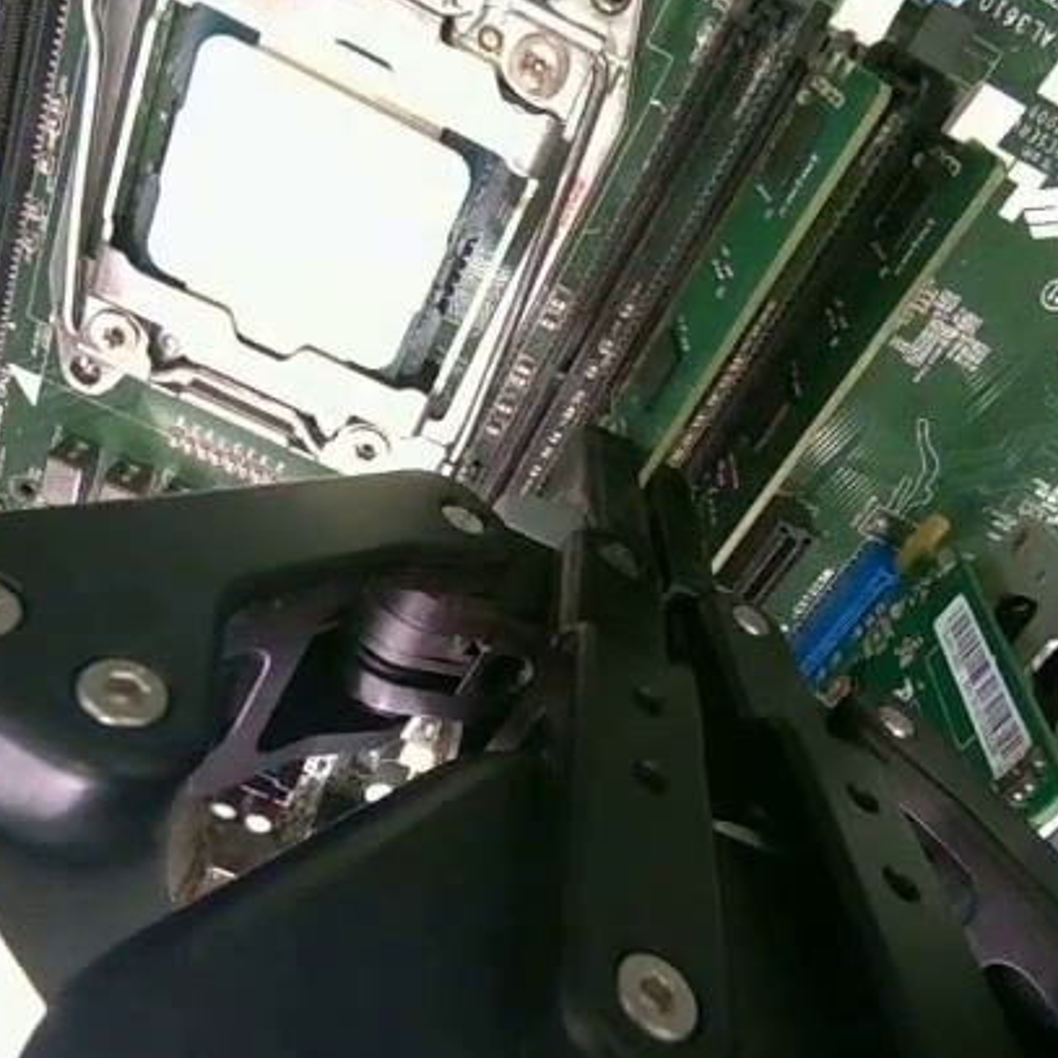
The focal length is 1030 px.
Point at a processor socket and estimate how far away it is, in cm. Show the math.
Position in the image: (357, 146)
Endpoints: (84, 158), (573, 224)
Size in the image = √((573 - 84)² + (224 - 158)²) = 493 px
Physical size ≈ 7.8 cm
Depth = focal length · physical size / size in the image = 1030 · 7.8 / 493 = 16.3 cm
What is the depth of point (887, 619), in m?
0.177
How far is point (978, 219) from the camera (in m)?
0.157
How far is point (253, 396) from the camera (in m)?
0.179
